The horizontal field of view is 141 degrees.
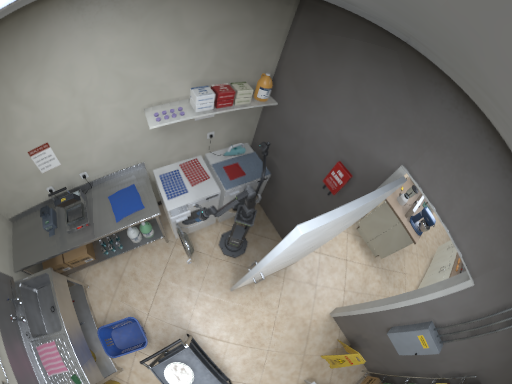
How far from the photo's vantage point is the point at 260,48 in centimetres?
159.6

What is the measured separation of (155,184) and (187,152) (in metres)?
0.602

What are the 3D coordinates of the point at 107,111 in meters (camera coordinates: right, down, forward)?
(-1.198, -0.649, 1.294)

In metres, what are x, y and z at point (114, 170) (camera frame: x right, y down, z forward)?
(-1.473, -0.224, 1.816)

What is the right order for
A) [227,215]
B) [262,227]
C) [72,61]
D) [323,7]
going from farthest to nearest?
[262,227]
[227,215]
[323,7]
[72,61]

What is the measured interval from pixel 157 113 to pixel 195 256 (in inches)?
71.82

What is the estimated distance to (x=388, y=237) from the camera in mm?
2852

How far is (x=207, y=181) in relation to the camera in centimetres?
220.6

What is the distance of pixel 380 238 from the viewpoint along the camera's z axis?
9.840 ft

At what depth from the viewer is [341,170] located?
1653 millimetres

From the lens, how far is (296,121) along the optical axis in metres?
1.957

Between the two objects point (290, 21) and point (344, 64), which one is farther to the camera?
point (290, 21)

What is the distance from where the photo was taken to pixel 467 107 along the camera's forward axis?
2.187 feet

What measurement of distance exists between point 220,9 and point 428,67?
1.465 meters

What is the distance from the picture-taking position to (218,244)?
271.7 centimetres

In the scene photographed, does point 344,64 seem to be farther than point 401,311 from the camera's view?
No

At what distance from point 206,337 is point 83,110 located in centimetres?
263.3

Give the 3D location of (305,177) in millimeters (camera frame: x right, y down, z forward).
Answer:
(518, -152, 2134)

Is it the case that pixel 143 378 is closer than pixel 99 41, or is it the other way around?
pixel 99 41

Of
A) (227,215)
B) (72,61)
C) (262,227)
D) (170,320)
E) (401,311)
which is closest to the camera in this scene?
(72,61)

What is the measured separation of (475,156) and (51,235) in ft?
11.208

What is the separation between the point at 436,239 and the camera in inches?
152.91

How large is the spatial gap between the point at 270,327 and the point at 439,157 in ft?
8.302
